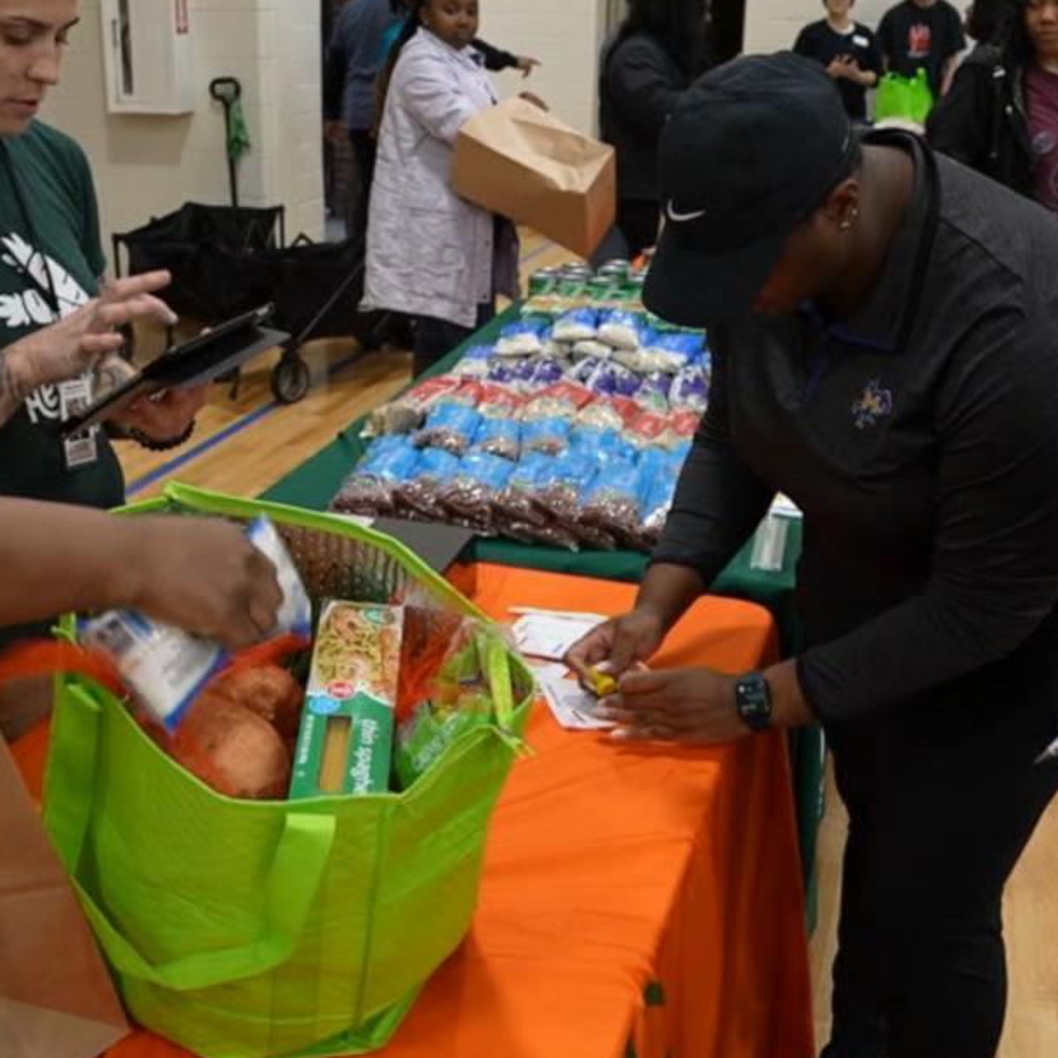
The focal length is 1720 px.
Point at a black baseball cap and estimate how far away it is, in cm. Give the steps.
Location: (744, 183)
Endpoints: (676, 320), (801, 54)
Size in pixels = √((801 − 676)² + (320 − 54)²) = 294 px
Actual size ≈ 25.6 cm
Distance = focal length × actual size ÷ size in pixels = 1720 × 25.6 ÷ 294 = 149.8 cm
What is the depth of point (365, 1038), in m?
1.34
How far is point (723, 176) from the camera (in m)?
1.49
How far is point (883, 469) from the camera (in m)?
1.67
